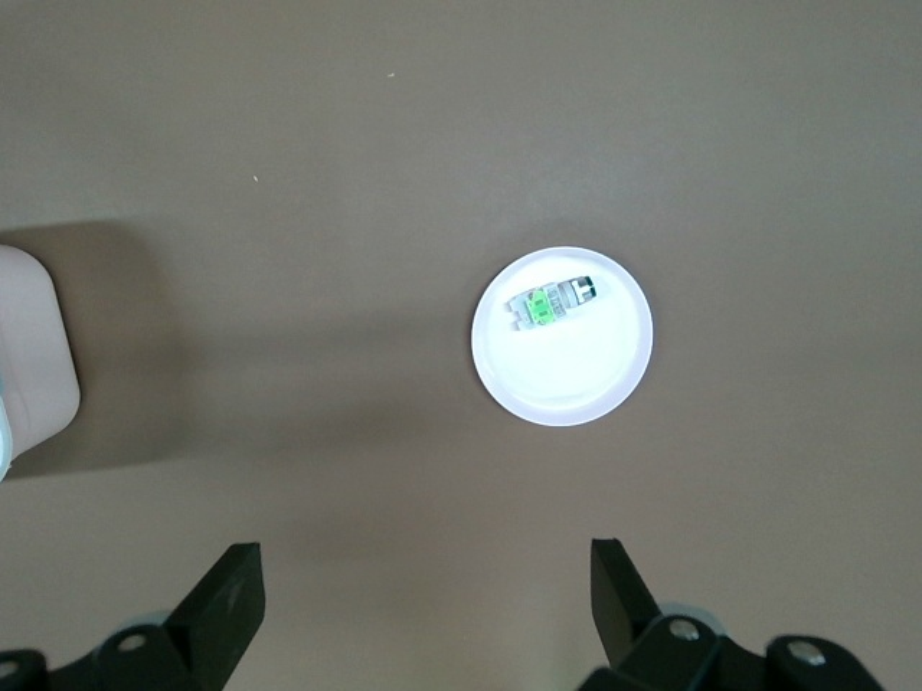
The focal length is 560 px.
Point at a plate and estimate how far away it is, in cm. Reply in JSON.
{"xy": [562, 382], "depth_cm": 58.9}
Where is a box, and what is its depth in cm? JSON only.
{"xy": [32, 359], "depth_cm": 50.3}
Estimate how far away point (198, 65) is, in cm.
53.3
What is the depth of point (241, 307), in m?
0.574
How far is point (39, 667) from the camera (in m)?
0.098
